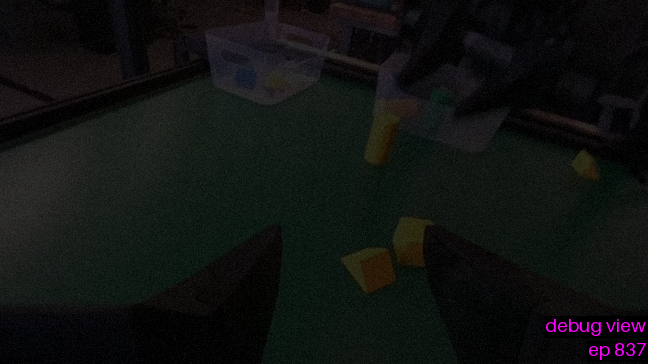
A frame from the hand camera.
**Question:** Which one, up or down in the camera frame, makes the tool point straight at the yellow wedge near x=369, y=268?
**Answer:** down

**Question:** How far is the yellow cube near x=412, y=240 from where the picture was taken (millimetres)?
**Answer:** 274 millimeters

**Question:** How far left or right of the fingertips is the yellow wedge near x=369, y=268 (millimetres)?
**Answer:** 23 millimeters right

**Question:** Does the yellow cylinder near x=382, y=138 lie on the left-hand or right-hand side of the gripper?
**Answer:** right

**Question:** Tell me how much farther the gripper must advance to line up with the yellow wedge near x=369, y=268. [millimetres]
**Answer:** 128 millimeters

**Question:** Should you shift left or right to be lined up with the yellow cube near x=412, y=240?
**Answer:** right

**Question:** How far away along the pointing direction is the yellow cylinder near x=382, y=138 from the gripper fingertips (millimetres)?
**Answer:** 300 millimeters

